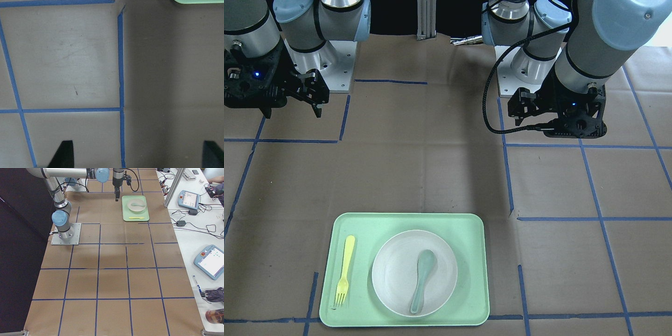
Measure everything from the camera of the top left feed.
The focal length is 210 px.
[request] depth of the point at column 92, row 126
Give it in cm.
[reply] 51.2
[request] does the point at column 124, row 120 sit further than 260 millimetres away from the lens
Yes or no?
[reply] yes
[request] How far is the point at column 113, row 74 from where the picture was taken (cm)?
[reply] 45.1
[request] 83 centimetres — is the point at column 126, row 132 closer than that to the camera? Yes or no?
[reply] yes
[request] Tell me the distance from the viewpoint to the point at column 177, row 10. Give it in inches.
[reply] 15.3
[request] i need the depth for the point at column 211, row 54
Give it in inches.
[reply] 16.7
